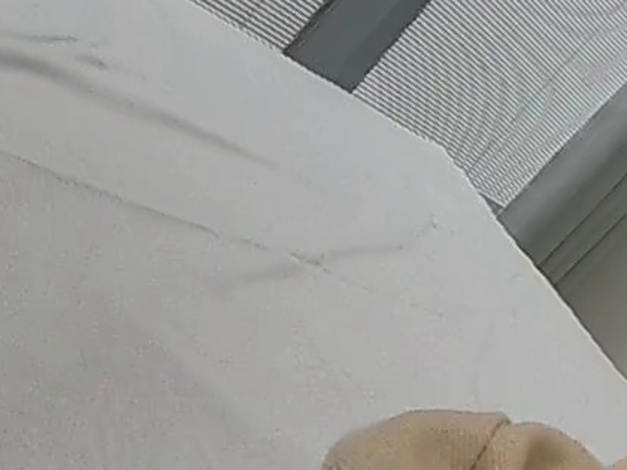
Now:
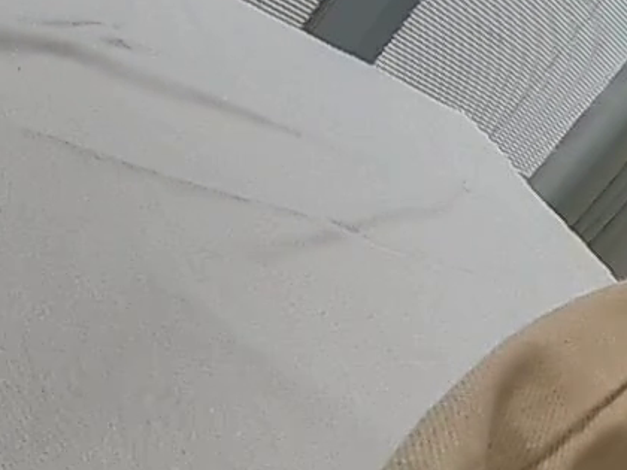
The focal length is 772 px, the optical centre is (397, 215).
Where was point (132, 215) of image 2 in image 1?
[90, 240]
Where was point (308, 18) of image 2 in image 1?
[291, 41]
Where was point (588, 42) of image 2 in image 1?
[569, 83]
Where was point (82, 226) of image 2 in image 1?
[39, 249]
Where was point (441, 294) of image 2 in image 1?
[397, 333]
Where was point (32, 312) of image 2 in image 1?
out of view
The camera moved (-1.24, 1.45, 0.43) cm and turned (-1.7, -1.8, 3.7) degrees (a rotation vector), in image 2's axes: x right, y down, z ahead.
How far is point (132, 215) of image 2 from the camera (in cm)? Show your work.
Same point in image 1: (90, 240)
Lens distortion: too large to triangulate
Estimated depth ≈ 48.7 cm
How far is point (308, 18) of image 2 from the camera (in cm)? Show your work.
Same point in image 1: (291, 41)
Lens distortion: small
Corrected for the turn = (291, 41) rotated by (1.7, 1.8, -3.7) degrees = (303, 24)
Parallax in y = 24 - 18 = 6 px, too small to triangulate
Estimated depth ≈ 153.7 cm
